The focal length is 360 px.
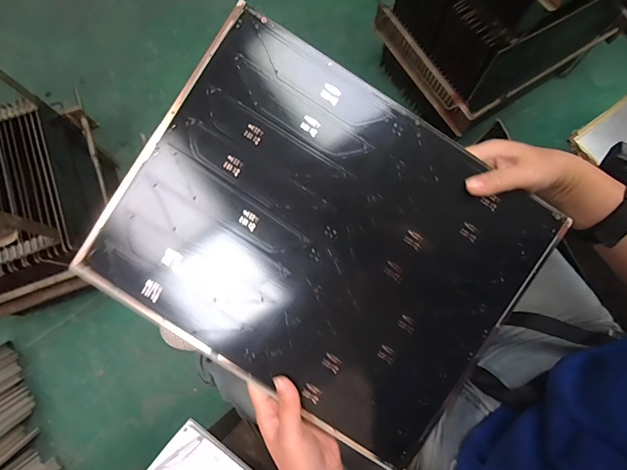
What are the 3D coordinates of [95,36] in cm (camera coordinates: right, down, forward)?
(-70.3, -64.4, 122.7)

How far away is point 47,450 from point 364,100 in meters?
1.10

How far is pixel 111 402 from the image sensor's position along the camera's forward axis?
3.071 ft

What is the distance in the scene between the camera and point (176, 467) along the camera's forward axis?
0.42m

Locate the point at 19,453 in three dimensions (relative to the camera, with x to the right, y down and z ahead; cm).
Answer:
(-68.0, 50.8, 87.6)

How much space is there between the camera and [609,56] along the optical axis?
3.637 feet

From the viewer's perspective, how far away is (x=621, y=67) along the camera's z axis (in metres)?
1.12

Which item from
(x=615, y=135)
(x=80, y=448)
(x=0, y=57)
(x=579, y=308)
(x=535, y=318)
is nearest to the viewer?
(x=535, y=318)

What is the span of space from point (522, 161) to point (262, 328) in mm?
296

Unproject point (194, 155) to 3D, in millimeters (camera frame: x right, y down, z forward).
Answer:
(-114, -77, 358)

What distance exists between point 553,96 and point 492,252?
1092 millimetres

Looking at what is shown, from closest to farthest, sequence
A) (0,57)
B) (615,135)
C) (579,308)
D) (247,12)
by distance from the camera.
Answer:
(247,12)
(579,308)
(615,135)
(0,57)

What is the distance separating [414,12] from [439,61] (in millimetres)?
128

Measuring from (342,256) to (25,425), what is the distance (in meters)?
1.03

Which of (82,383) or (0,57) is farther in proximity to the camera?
(0,57)

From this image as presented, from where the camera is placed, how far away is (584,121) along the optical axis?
115.6 centimetres

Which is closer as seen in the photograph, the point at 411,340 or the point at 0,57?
the point at 411,340

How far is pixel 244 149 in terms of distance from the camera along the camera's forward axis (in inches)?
14.07

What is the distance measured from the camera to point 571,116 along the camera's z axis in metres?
1.16

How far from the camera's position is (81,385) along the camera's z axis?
0.95 meters

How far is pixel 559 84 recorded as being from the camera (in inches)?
43.80

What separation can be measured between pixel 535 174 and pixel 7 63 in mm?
1467

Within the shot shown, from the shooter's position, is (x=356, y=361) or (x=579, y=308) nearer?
(x=356, y=361)
